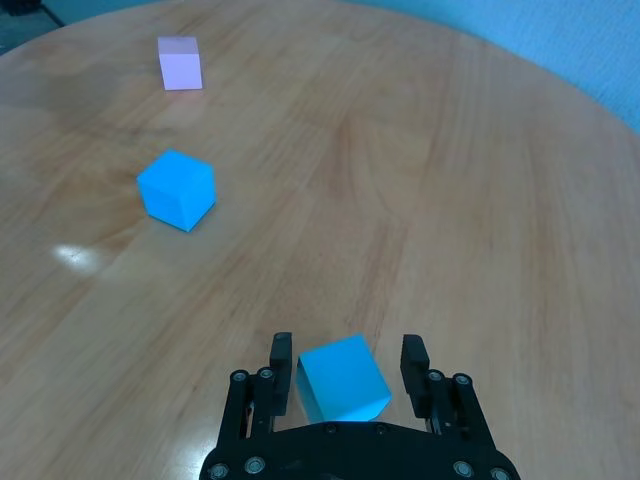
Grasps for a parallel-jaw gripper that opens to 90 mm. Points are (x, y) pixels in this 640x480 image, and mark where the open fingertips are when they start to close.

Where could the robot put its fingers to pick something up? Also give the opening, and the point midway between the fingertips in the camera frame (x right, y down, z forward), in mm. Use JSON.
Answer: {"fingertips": [[149, 73], [212, 71]], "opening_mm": 52, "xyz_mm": [-117, -143, 332]}

